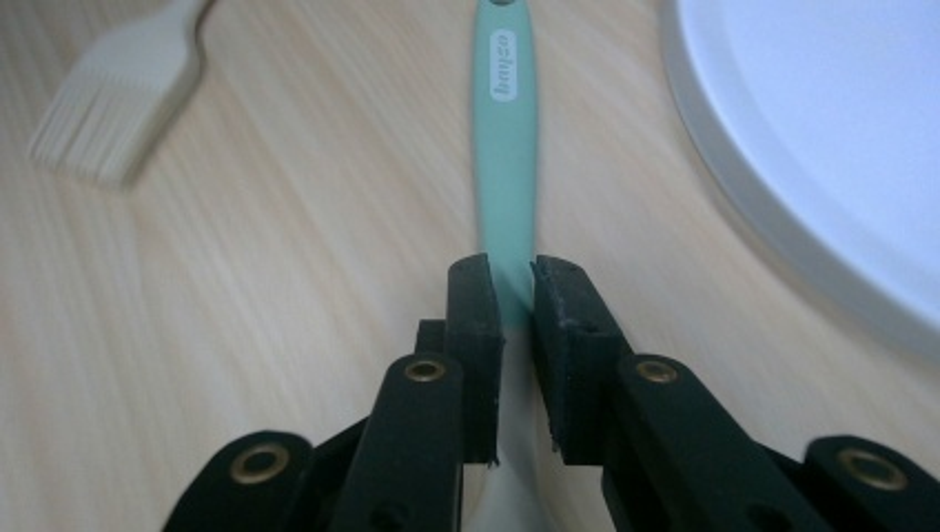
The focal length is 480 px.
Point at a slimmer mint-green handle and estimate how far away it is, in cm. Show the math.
Pixel: (504, 58)
Endpoints: (475, 162), (535, 162)
Size in pixels = 535 - 475 = 60 px
True size ~ 1.5 cm
Distance from the camera = focal length * true size / size in pixels = 480 * 1.5 / 60 = 12.0 cm
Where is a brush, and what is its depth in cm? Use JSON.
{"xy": [129, 83], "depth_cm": 13.4}
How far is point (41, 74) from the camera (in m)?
0.15
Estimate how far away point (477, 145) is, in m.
0.12
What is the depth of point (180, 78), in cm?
13.6
